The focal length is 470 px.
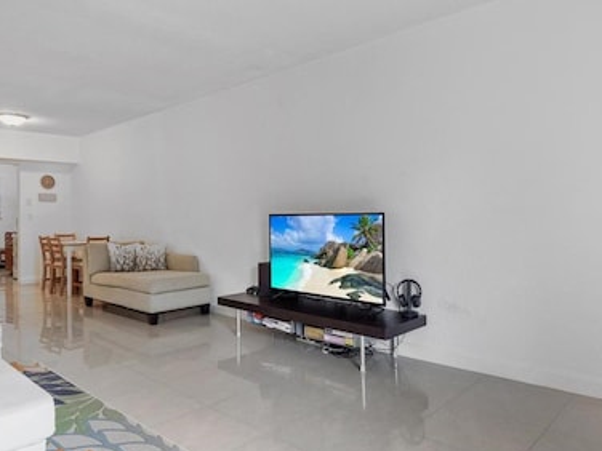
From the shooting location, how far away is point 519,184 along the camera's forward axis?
11.2 ft

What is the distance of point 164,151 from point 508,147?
4591 millimetres

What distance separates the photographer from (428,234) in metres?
3.87

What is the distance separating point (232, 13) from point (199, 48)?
82 centimetres

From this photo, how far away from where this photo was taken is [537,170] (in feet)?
11.0

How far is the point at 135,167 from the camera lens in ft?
23.0

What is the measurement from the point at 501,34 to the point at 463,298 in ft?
6.46

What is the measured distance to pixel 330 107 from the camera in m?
4.49

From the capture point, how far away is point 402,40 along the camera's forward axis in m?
3.96

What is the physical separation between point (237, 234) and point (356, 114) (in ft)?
6.67

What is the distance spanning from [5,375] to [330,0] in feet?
9.98

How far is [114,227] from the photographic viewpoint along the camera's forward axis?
24.7 ft

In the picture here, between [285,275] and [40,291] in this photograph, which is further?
[40,291]

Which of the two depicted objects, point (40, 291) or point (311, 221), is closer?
point (311, 221)

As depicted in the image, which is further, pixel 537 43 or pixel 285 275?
pixel 285 275

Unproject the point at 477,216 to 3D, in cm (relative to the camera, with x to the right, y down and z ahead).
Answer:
(131, -7, 361)

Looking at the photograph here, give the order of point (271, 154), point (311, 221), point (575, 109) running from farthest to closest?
point (271, 154), point (311, 221), point (575, 109)

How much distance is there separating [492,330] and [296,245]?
5.59 ft

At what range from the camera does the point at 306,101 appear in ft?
15.4

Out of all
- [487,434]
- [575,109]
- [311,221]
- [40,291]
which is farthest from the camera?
[40,291]

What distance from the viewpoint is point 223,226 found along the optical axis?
18.4 feet

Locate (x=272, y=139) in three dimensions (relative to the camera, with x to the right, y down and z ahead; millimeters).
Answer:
(-315, -930, 5017)

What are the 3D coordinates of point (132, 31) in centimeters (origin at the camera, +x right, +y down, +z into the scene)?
(-140, -161, 373)
